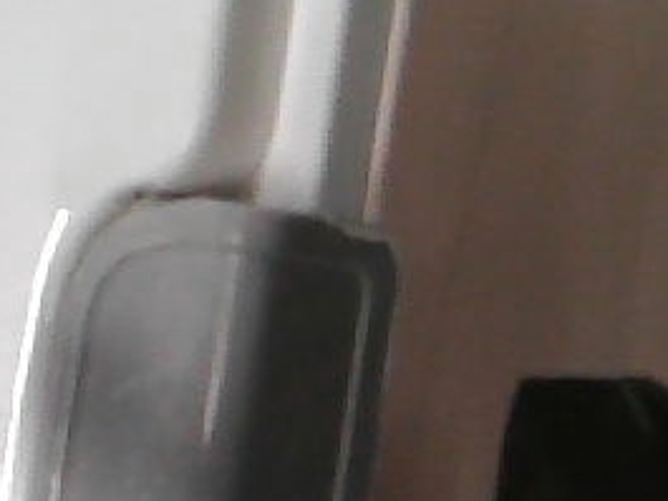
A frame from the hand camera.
Please determine whether the grey latch seen at (210, 477) is closer to the camera than the spot at (437, 436). True or false?
=> True.
Nearer to camera: the spot at (386, 71), or the spot at (636, 195)?
=> The spot at (386, 71).
Calculate the distance from the grey latch seen at (210, 477) to the spot at (596, 333).
=> 93 mm.
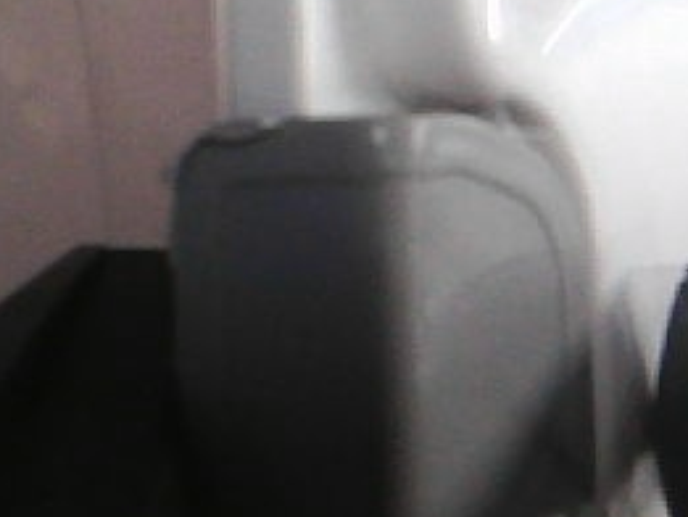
Please determine whether the spot at (127, 236) is closer to the camera than the spot at (473, 170). True or false?
=> False.
Nearer to camera: the grey end latch seen at (372, 336), or the spot at (122, 141)?
=> The grey end latch seen at (372, 336).
Calculate the distance from the spot at (494, 154) to the grey end latch seen at (372, 336).
=> 19 mm.
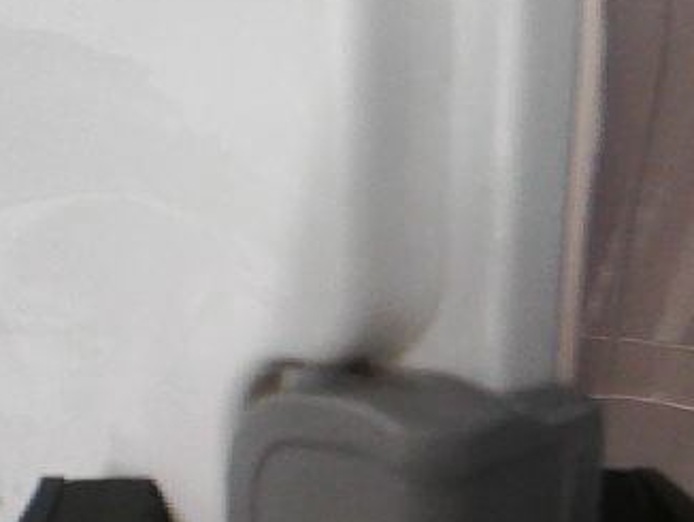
Nearer to camera: the spot at (371, 197), or the spot at (194, 444)?
=> The spot at (371, 197).
Calculate the distance from the spot at (371, 197) to the spot at (241, 497).
=> 30 mm.
